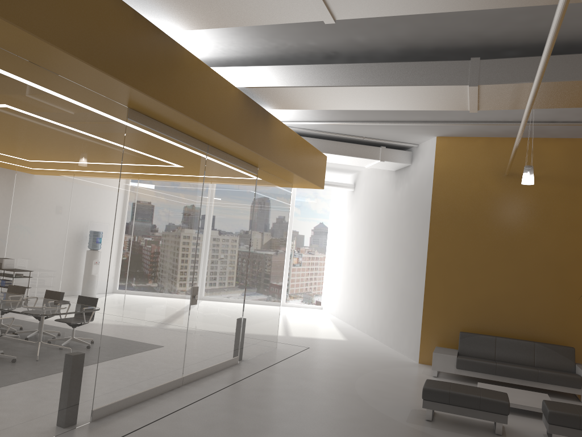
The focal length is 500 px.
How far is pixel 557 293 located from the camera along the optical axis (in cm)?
913

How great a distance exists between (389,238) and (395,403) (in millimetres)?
5653

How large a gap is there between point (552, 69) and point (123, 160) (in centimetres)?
473

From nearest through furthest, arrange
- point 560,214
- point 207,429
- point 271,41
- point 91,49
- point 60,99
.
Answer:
1. point 91,49
2. point 60,99
3. point 207,429
4. point 271,41
5. point 560,214

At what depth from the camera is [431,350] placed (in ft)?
32.1

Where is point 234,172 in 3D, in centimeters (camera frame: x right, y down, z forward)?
(-87, -72, 778)

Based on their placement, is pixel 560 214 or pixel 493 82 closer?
pixel 493 82

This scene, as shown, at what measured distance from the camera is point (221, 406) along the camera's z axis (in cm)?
606

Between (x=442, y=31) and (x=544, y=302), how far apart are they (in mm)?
5907

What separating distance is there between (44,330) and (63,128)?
5.97ft

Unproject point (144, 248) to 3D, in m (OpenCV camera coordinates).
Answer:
(-1.69, 0.34, 5.79)

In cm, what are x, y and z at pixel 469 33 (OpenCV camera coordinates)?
(196, -203, 556)

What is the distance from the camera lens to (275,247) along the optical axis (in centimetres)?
957

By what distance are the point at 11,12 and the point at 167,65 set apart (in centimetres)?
183

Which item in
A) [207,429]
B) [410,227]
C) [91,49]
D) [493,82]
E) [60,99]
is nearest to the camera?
[91,49]

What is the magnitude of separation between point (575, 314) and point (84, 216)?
837 cm

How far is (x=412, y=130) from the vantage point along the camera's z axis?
9.81m

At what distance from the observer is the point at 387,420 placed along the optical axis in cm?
613

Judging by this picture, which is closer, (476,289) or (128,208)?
(128,208)

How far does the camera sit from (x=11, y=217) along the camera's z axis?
410 cm

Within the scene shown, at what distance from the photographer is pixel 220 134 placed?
20.5ft

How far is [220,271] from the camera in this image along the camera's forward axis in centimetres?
759

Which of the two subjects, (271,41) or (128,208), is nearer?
(128,208)
